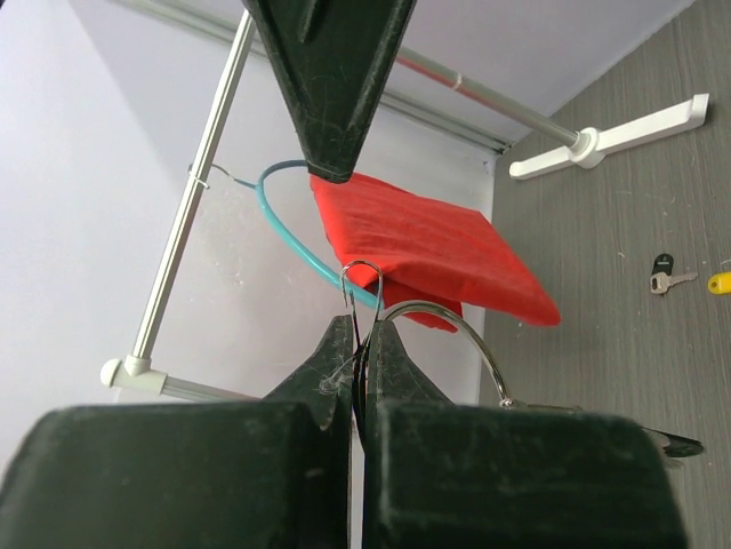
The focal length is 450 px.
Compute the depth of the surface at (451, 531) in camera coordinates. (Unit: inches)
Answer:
The depth is 1.1 in.
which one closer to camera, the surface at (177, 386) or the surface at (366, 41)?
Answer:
The surface at (366, 41), I think.
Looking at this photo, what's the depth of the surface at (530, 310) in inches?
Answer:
Roughly 19.2 in.
